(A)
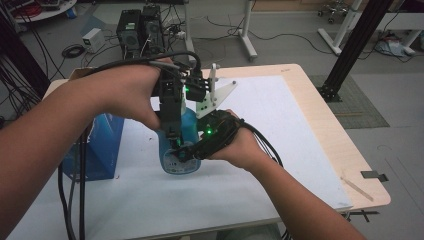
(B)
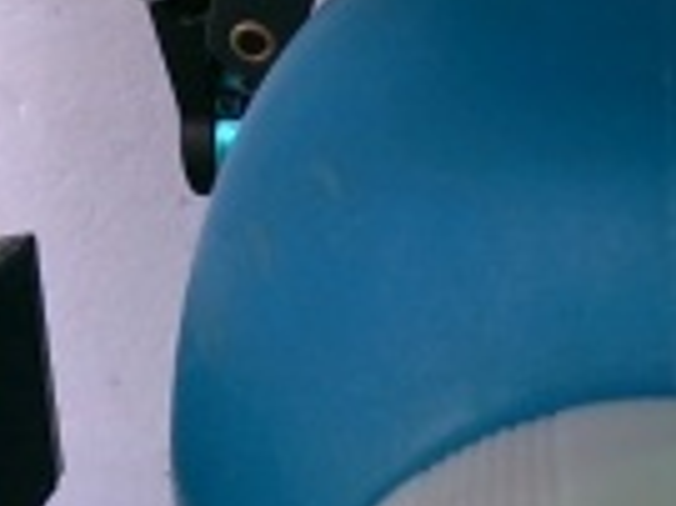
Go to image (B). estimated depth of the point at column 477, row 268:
6.1 centimetres
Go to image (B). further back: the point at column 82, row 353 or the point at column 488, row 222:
the point at column 82, row 353
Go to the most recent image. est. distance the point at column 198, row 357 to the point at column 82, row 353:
24.1 centimetres
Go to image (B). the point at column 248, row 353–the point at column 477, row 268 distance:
1.5 centimetres
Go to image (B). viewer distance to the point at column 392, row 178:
6.4 centimetres
